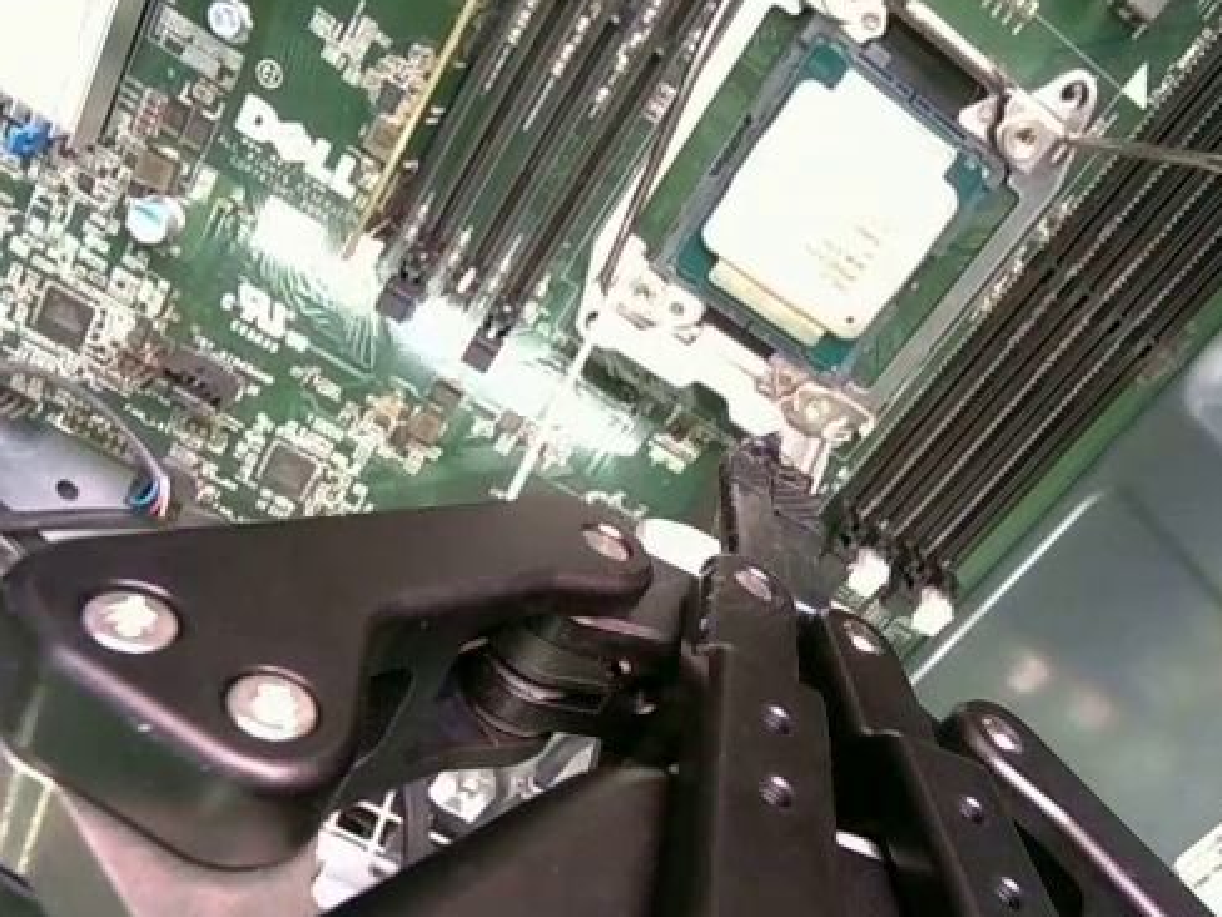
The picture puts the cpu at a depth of 20.4 cm.
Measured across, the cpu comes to 4.3 cm.
